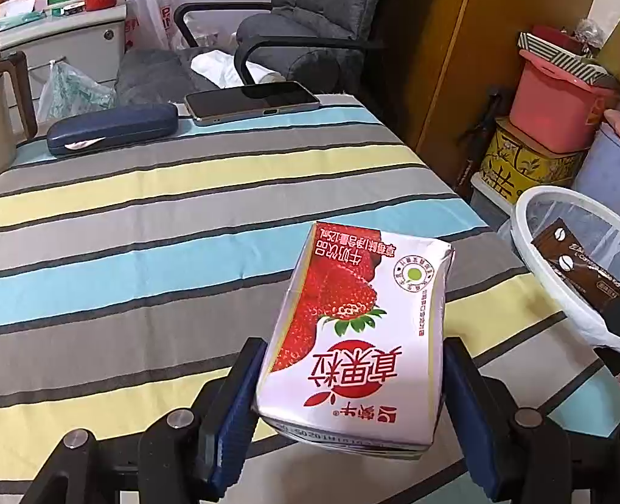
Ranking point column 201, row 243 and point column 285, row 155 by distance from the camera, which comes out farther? point column 285, row 155
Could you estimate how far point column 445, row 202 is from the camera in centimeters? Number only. 32.5
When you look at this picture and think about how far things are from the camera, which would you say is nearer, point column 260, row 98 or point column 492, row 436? point column 492, row 436
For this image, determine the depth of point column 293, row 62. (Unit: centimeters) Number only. 57.6
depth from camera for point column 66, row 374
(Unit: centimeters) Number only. 17.0
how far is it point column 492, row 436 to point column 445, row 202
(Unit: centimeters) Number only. 28.5
